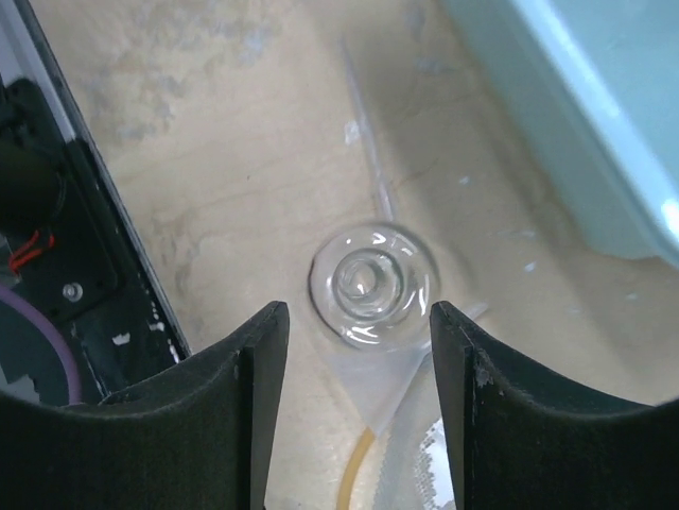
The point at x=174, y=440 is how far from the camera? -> 6.2 centimetres
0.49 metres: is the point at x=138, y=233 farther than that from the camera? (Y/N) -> N
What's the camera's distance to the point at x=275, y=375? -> 12.7 centimetres
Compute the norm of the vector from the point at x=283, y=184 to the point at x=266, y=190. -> 1.3 centimetres
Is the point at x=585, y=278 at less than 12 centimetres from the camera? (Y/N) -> N
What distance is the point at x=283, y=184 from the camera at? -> 33.2 centimetres
